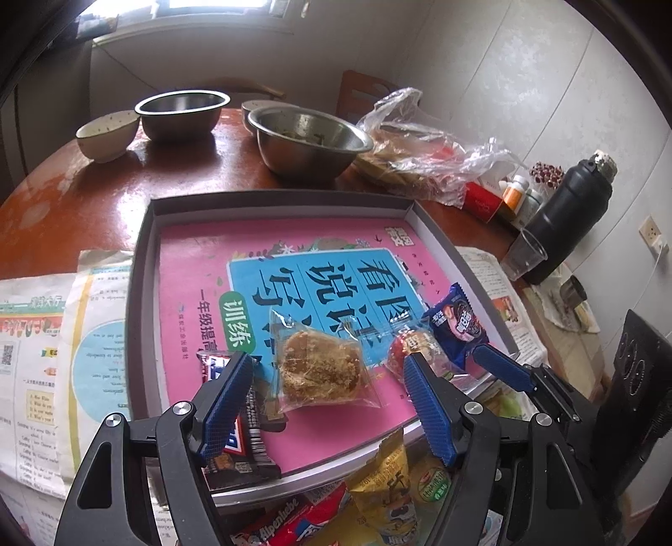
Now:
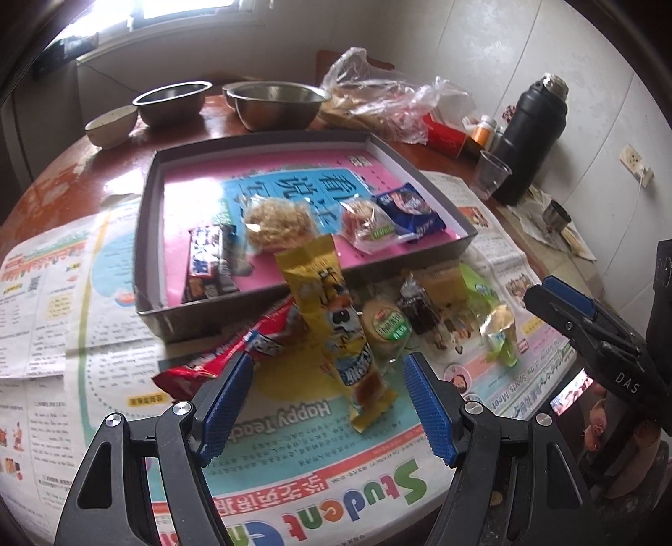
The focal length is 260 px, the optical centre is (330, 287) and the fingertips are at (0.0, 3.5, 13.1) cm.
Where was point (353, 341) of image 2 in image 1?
[406, 524]
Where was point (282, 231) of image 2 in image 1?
[328, 387]
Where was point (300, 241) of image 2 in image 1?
[348, 397]
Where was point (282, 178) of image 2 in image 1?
[314, 264]
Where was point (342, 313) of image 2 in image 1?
[402, 508]
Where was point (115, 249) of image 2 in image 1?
[99, 347]
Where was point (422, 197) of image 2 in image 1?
[469, 302]
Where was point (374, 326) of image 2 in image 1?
[418, 491]
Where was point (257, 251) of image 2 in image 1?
[294, 406]
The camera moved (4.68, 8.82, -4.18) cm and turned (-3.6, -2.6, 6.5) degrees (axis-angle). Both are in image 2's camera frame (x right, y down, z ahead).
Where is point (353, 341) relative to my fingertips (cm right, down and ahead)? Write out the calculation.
In image 1: (406, 524)
Lens distortion: too large to triangulate
Depth ≈ 13.9 cm
Right of the camera = (x − centre x) × depth ÷ focal length = (353 − 330) × 13.9 ÷ 260 = 1.2 cm
Down from the camera = (y − centre y) × depth ÷ focal length = (341 − 287) × 13.9 ÷ 260 = 2.9 cm
From the fingertips = (right, down, depth) − fingertips = (1.2, 2.9, 13.9) − (0.0, 3.5, 13.1) = (1.2, -0.6, 0.8) cm
Would the fingertips close on that exact spot? maybe
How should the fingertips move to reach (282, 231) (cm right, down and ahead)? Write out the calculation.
In image 1: (328, 387)
Lens distortion: small
Without the rotation = (328, 387) rotated by (3.6, 2.6, -6.5) degrees = (350, 368)
Shift in y = 368 − 231 = 137 px
Pixels from centre = 368 − 287 = 81 px
Depth = (focal length × move down − pixels from centre × move ahead) ÷ shift = (260 × 8.82 − 81 × (-4.18)) ÷ 137 = (2293.2 − (-338.58)) ÷ 137 = 2631.78 ÷ 137 = 19.2 cm
Right of the camera ≈ -3.7 cm
Down from the camera ≈ -4.3 cm
From the fingertips = (right, down, depth) − fingertips = (-3.7, -4.3, 19.2) − (0.0, 3.5, 13.1) = (-3.7, -7.8, 6.1) cm
Would the fingertips close on that exact spot? no
